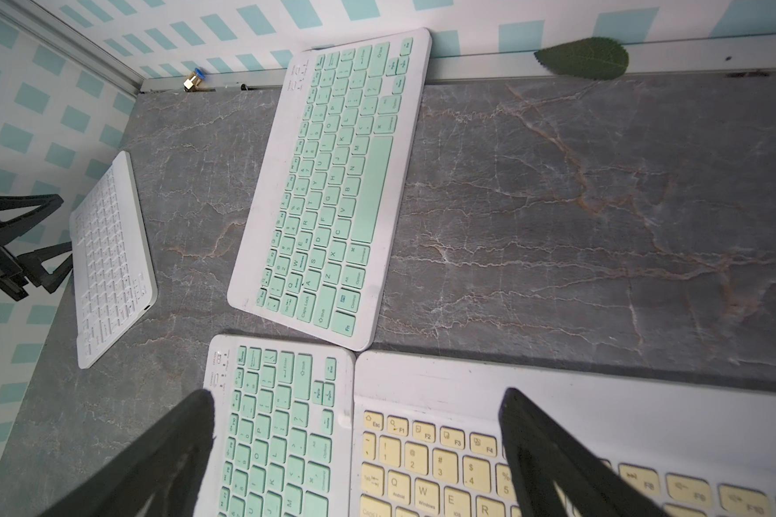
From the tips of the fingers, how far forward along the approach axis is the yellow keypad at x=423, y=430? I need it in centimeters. 5.4cm
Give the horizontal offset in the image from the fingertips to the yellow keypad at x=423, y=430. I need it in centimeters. right 4.1cm
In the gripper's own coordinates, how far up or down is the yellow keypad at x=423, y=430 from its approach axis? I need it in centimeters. down 9.0cm
